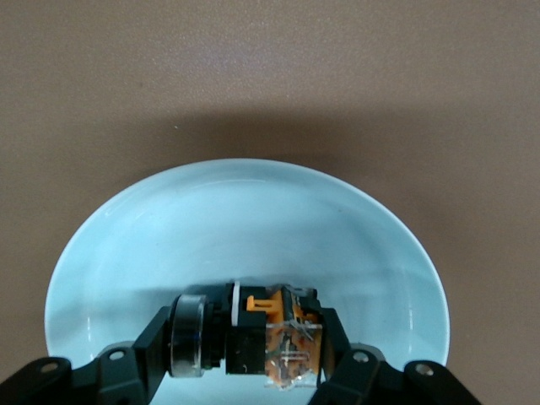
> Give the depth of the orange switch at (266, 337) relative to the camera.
Looking through the camera, the orange switch at (266, 337) is about 13.7 cm away.
